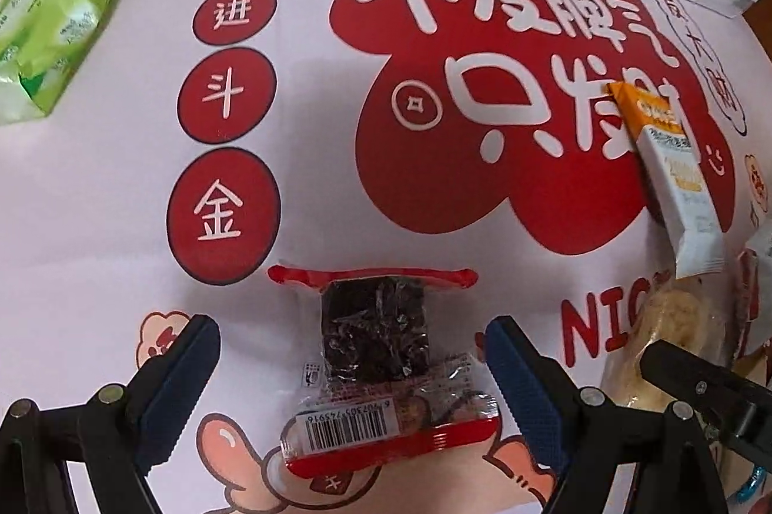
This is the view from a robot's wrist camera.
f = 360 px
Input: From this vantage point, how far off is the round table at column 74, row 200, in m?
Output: About 0.16 m.
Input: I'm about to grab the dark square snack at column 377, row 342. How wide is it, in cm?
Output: About 4 cm.
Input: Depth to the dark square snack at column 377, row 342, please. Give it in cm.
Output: About 12 cm.
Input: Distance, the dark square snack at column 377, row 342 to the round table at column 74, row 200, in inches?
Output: About 7 in.
